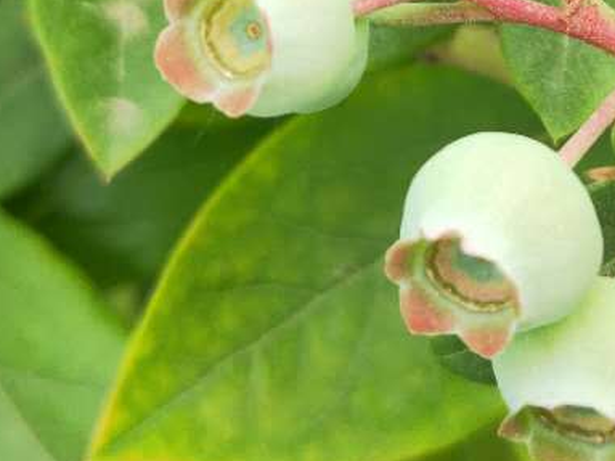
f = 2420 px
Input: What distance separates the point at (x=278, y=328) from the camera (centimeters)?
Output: 18.2cm
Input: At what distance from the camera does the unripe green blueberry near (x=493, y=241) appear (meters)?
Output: 0.134m
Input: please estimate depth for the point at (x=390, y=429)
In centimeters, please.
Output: 18.3cm
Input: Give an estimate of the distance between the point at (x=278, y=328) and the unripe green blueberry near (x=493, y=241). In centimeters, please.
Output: 5.2cm
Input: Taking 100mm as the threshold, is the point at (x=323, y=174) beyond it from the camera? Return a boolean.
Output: True
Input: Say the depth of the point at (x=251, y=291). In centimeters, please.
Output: 18.1cm
